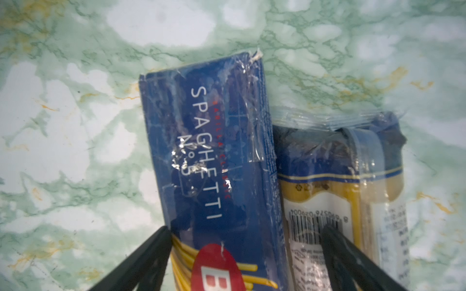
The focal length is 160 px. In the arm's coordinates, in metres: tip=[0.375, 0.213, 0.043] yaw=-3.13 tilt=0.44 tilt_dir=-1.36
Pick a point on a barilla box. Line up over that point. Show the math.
Barilla box: pixel (206, 103)
Where the gripper would land: (243, 234)
Gap right in the picture: about -0.019 m
Gap up in the picture: about 0.070 m
Picture right, in the arm's axes = (cos(yaw), sin(yaw)) = (cos(-3.13), sin(-3.13)) = (-1.000, -0.012)
Picture up, in the arm's axes = (-sin(yaw), cos(yaw)) = (0.012, -1.000)
Move = gap right * picture right + gap up * picture up = -0.019 * (-1.000, -0.012) + 0.070 * (0.012, -1.000) = (0.020, -0.070) m
New position = tip + move = (0.375, 0.213) + (0.020, -0.070) = (0.395, 0.143) m
Length of the move = sqrt(0.020^2 + (-0.070)^2) = 0.073 m
Lined up before moving (within 0.02 m)? 0.073 >= 0.02, so no
